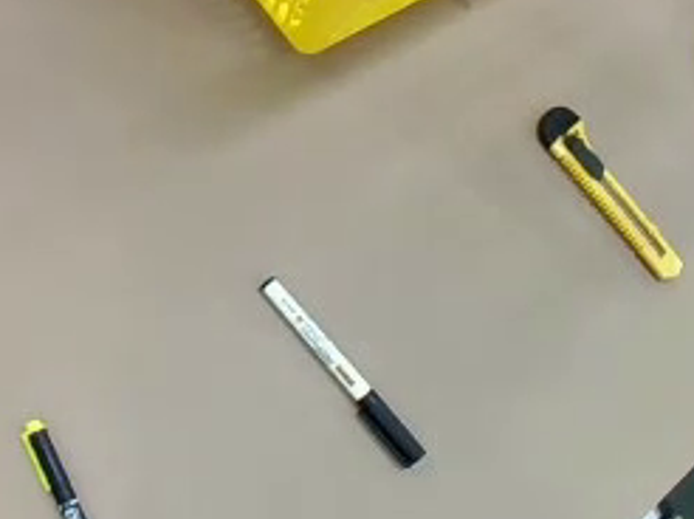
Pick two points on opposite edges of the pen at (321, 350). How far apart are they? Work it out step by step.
True size ≈ 13.7 cm
Edge pixels: (263, 283), (416, 460)
Apparent size = √((416 − 263)² + (460 − 283)²) = 234 px
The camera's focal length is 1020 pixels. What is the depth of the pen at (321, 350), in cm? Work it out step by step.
Depth = focal length × true size ÷ apparent size = 1020 × 13.7 ÷ 234 = 59.7 cm
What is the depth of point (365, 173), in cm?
64.4
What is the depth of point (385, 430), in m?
0.586
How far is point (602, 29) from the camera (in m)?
0.748
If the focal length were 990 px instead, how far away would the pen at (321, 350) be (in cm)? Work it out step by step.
Depth = focal length × true size ÷ apparent size = 990 × 13.7 ÷ 234 = 58.0 cm
